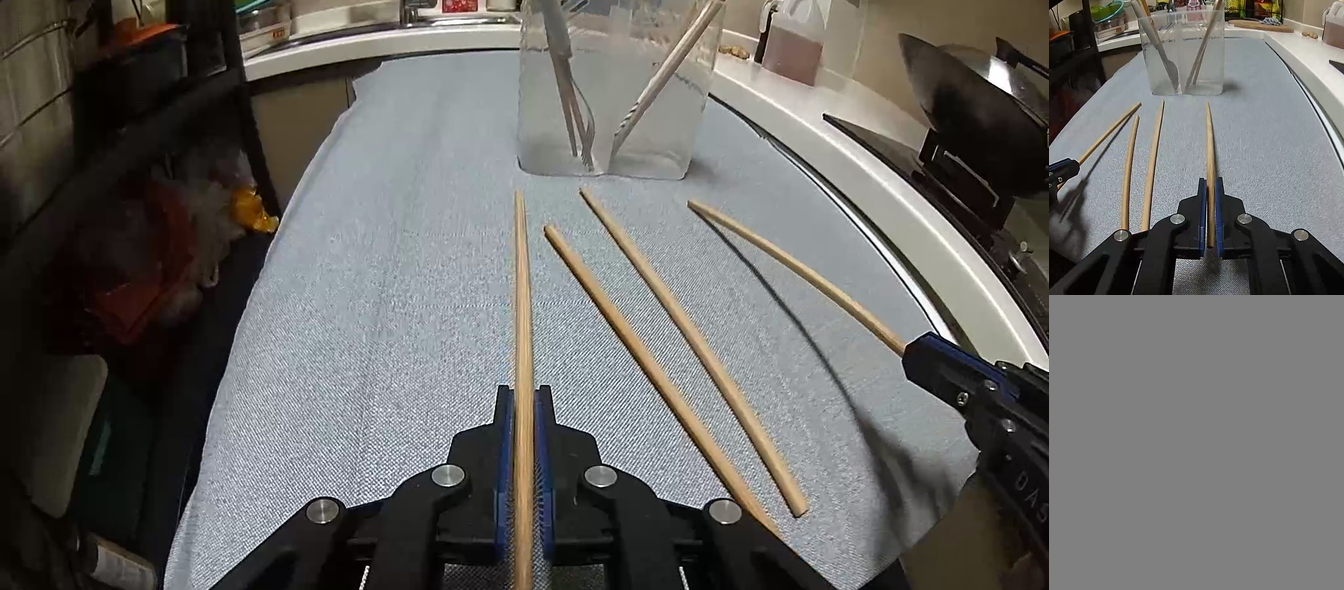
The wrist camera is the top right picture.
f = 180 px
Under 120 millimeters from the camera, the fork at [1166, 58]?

no

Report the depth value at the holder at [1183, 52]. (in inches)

11 inches

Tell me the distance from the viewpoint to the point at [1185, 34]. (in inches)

10 inches

